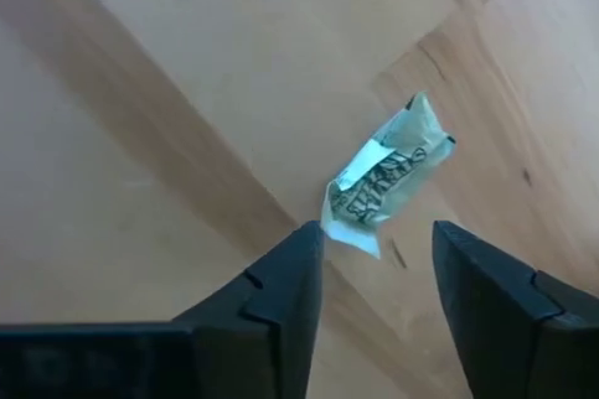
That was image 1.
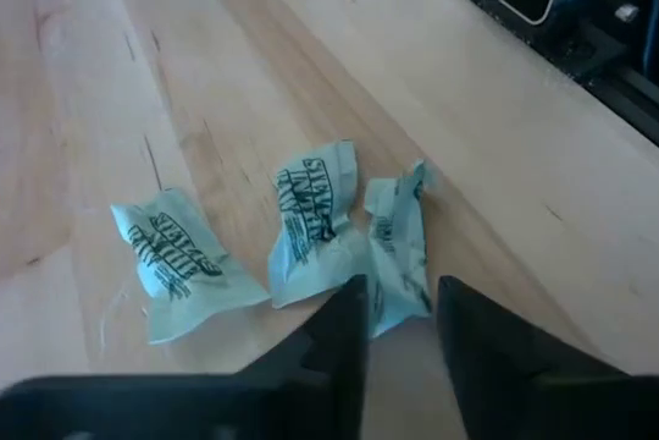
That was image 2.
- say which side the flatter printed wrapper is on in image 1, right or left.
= right
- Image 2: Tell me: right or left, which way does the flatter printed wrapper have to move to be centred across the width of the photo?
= right
